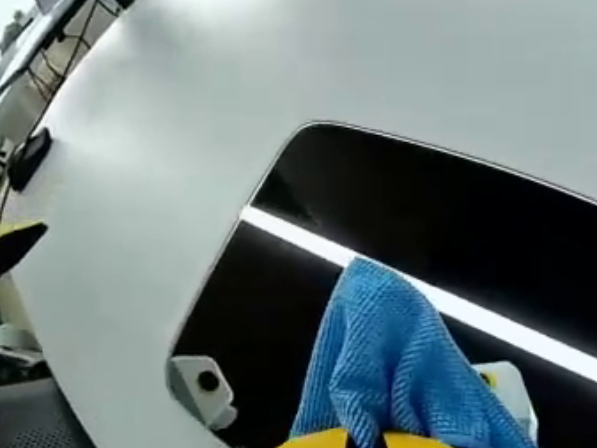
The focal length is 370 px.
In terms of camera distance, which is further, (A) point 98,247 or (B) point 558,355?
(A) point 98,247

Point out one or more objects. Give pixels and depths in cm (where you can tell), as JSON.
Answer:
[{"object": "mirror", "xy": [539, 277]}, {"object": "cleaning cloth", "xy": [406, 374], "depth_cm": 10.4}]

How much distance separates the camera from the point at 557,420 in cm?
9.2

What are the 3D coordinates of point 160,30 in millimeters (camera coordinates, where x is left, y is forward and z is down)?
(181, 408, -248)

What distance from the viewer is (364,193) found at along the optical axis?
16.6 centimetres

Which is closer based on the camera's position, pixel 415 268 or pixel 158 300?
pixel 415 268

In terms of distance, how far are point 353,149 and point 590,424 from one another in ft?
0.52

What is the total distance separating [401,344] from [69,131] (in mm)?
471

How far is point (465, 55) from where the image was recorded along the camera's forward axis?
0.608 ft

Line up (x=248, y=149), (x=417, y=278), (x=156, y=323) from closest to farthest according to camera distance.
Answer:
(x=417, y=278) → (x=156, y=323) → (x=248, y=149)

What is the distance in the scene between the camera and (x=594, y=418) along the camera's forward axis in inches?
3.36

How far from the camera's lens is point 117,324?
0.21m

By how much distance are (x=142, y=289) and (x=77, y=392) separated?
9.8 centimetres

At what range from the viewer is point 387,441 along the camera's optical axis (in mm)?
86

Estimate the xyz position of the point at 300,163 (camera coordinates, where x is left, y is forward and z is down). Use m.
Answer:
(-0.001, 0.191, -0.031)

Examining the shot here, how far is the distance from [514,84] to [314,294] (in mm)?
150

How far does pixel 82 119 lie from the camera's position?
0.40 meters

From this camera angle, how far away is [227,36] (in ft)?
1.01
